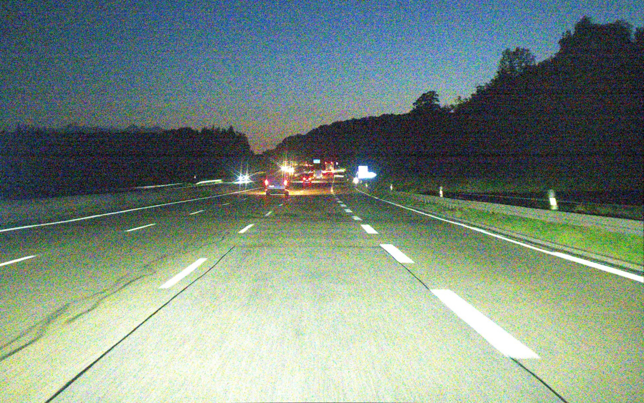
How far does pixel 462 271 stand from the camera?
2017 cm

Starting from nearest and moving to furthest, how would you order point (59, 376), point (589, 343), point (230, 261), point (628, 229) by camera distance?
point (59, 376) → point (589, 343) → point (230, 261) → point (628, 229)

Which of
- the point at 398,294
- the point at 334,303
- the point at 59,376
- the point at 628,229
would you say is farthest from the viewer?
the point at 628,229

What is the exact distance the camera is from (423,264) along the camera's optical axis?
22.0 meters

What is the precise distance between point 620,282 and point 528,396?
10.4m

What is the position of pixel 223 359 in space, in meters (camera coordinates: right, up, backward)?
(-0.84, -1.40, -10.02)

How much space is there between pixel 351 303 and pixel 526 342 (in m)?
3.74

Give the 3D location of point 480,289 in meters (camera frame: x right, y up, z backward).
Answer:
(2.35, -1.35, -16.88)

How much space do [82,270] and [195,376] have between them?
435 inches

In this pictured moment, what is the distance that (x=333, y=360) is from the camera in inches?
396

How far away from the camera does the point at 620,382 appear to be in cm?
919

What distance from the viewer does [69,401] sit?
808 cm

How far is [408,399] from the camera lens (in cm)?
827

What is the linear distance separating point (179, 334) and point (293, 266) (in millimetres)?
9531

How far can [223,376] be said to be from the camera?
9162 millimetres

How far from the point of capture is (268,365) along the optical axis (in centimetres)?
975

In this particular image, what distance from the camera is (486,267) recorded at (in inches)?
832

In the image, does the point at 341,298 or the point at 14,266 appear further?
the point at 14,266

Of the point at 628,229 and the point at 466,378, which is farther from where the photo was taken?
the point at 628,229

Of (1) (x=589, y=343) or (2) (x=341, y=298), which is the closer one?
(1) (x=589, y=343)

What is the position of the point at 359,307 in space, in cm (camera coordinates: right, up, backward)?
(49, -136, -1425)

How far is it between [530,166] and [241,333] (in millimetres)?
61939

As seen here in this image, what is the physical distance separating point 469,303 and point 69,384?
7291mm
